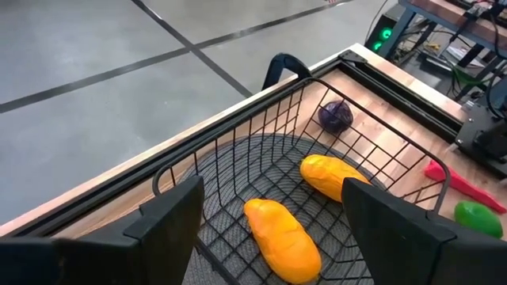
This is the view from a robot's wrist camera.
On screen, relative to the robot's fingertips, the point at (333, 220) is lower.
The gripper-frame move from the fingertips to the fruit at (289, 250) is 2.7 cm to the right, 15.1 cm down and 13.0 cm forward.
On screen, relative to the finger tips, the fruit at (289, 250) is lower.
